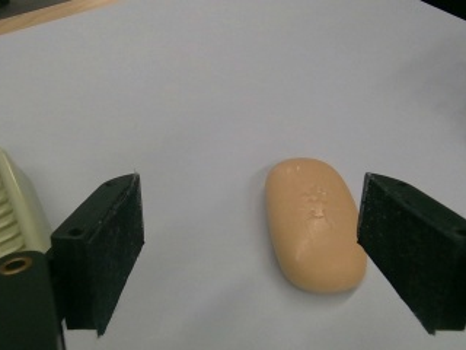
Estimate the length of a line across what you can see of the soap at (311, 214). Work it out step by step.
Physical size ≈ 8.8 cm
Edges: (300, 158), (327, 294)
Size in the image = √((327 − 300)² + (294 − 158)²) = 139 px
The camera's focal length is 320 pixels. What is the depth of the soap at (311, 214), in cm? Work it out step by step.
Depth = focal length × physical size / size in the image = 320 × 8.8 / 139 = 20.3 cm
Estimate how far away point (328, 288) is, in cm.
17.5
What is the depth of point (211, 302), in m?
0.181
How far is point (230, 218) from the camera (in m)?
0.214
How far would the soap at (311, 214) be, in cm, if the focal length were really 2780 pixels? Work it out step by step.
Depth = focal length × physical size / size in the image = 2780 × 8.8 / 139 = 176.0 cm
